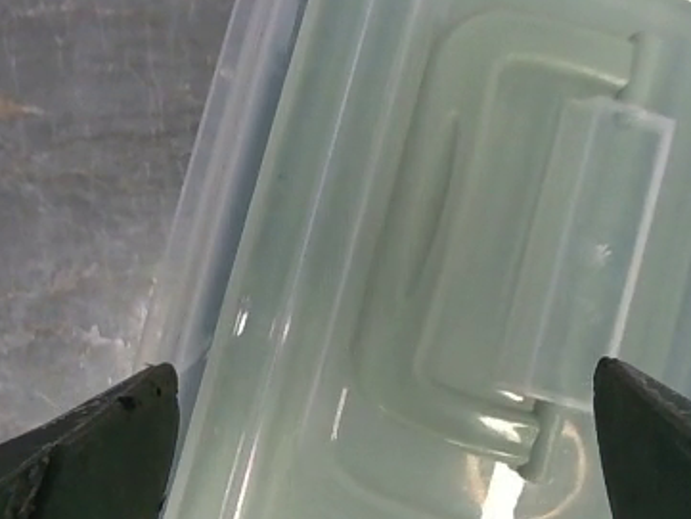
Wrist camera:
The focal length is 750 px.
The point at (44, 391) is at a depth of 37.9 cm.
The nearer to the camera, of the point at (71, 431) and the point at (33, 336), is the point at (71, 431).
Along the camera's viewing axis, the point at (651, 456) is 11.4 cm out.
